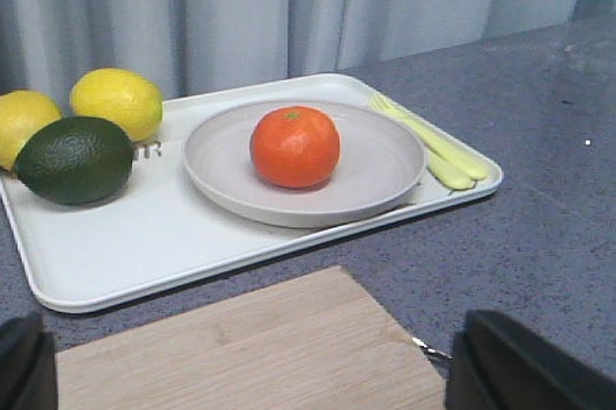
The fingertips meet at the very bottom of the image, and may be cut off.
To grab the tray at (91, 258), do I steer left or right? left
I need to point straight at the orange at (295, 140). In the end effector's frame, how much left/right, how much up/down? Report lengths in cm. 3.8 to the right, then 6.0 down
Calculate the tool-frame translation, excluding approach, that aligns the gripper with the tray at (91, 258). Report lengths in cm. 10.3 to the left, then 12.3 down
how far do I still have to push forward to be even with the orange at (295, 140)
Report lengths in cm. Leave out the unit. 38.7
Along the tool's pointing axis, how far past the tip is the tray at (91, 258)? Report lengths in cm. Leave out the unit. 31.7
